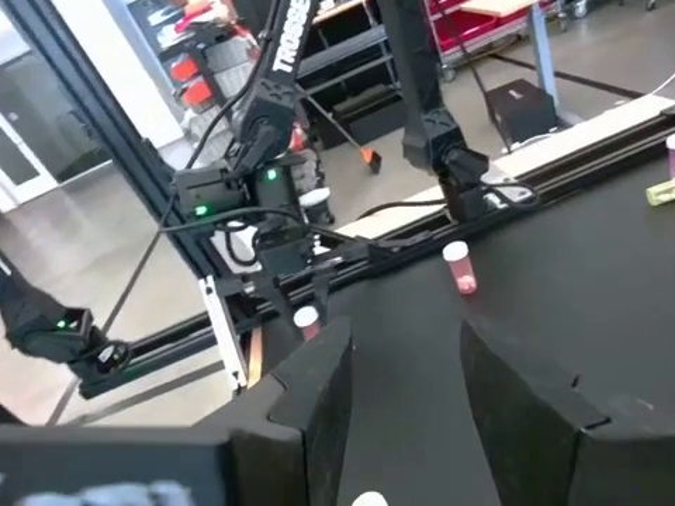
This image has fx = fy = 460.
[INFO] far object the point at column 56, row 176 vs the point at column 318, row 28: the point at column 56, row 176
[INFO] the point at column 318, row 28 to the point at column 68, row 415 dist: 342 centimeters
[INFO] 3D dist the point at column 454, row 383 to the point at column 623, row 34: 405 centimeters
[INFO] depth of the point at column 454, row 383: 45 centimeters
[INFO] farther one between the point at column 331, row 437 and the point at column 623, row 34: the point at column 623, row 34
